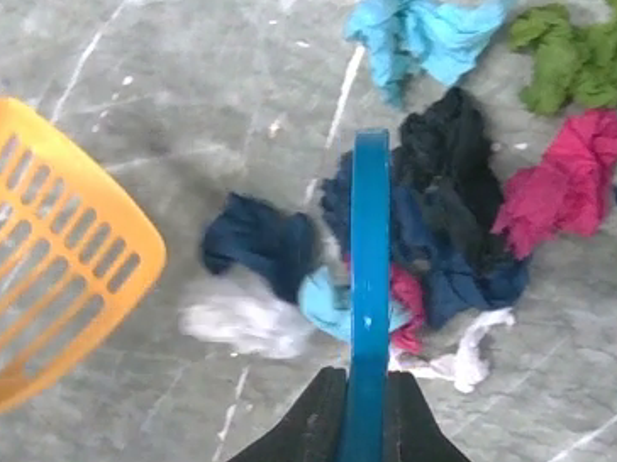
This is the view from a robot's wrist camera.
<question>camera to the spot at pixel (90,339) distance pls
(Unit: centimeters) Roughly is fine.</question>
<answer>29 centimeters.</answer>
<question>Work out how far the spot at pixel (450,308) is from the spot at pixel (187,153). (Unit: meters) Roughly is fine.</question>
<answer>0.14 meters.</answer>
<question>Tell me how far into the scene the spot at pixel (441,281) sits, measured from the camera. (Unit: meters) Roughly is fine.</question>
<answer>0.31 meters.</answer>
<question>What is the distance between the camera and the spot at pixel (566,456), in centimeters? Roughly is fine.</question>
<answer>32 centimeters.</answer>
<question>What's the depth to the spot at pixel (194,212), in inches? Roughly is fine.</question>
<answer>14 inches.</answer>
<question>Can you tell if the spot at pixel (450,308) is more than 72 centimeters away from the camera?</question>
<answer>No.</answer>
